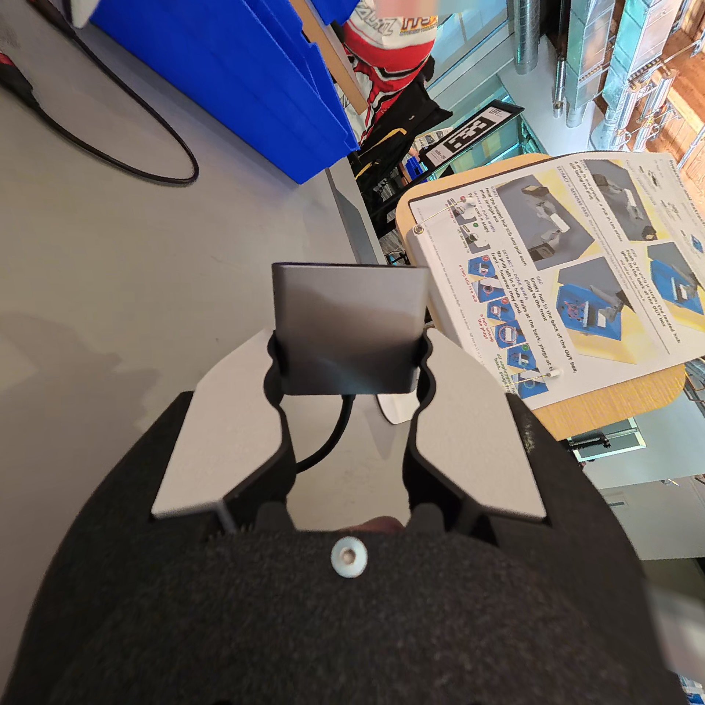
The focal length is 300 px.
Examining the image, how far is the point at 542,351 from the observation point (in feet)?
1.067

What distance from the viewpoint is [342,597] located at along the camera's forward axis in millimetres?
45

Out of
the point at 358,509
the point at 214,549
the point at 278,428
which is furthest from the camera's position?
the point at 358,509

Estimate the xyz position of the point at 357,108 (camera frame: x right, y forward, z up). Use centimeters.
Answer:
(1.4, 77.3, 63.8)

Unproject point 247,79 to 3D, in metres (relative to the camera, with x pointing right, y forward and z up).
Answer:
(-0.106, 0.298, 0.275)

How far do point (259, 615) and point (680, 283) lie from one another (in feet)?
1.713

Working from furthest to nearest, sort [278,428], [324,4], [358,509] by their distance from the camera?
1. [324,4]
2. [358,509]
3. [278,428]

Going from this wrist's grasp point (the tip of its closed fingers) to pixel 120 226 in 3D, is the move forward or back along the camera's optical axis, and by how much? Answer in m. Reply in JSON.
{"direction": "forward", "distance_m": 0.046}

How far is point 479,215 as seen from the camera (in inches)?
14.48

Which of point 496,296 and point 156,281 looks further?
point 496,296

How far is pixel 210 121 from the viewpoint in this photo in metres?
0.322

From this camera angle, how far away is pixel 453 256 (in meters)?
0.355

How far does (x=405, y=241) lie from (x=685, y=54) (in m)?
5.065

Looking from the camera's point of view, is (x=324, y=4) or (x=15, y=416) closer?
(x=15, y=416)

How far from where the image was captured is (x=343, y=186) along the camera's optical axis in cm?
64.8

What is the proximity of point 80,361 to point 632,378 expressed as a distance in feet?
1.521

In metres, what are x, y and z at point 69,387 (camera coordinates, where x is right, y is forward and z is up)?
(-0.132, 0.138, -0.016)

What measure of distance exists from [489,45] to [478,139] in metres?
6.263

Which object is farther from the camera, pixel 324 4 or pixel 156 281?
pixel 324 4

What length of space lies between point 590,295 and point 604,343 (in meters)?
0.057

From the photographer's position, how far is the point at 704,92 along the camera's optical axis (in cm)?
287.9

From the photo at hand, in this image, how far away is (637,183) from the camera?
395mm

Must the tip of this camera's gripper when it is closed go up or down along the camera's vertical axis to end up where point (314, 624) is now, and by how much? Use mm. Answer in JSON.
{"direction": "down", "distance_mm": 48}

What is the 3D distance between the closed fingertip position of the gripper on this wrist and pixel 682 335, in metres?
0.408

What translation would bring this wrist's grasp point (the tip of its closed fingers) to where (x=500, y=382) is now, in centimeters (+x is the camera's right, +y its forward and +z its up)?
(16.1, 17.7, -4.2)

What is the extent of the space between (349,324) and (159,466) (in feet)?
0.236

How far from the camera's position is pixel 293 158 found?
1.319ft
